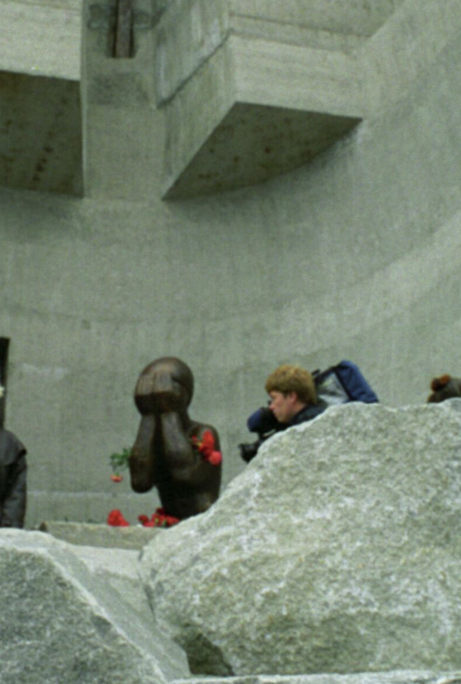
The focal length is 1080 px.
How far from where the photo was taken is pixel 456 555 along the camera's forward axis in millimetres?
3784

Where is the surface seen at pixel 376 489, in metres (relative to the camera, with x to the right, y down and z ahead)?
(0.51, 0.51, 3.89)

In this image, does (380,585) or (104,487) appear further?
(104,487)

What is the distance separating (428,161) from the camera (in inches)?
315

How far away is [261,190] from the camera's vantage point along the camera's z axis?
373 inches

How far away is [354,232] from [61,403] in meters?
2.71

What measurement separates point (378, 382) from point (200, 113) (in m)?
2.96

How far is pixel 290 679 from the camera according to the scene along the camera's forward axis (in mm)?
2910

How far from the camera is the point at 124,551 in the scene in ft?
16.5

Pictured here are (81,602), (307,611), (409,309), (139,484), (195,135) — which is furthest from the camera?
(195,135)

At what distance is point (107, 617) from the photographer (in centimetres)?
305

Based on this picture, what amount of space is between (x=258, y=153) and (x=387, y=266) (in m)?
1.73

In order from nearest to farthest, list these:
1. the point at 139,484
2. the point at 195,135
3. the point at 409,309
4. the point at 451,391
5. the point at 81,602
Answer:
the point at 81,602 < the point at 451,391 < the point at 139,484 < the point at 409,309 < the point at 195,135

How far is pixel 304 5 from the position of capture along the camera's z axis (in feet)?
31.3

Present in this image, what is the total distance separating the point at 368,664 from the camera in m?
3.62

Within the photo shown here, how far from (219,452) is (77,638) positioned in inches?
139

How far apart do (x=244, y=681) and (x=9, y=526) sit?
2672 millimetres

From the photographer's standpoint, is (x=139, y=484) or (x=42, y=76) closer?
(x=139, y=484)

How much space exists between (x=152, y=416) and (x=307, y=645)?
9.18ft

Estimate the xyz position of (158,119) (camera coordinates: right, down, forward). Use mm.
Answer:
(-680, -2090, 9955)

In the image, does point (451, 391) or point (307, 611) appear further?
point (451, 391)

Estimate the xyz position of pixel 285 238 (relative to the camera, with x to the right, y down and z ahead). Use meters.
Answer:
(0.46, -0.88, 9.12)

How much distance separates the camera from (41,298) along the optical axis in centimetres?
885
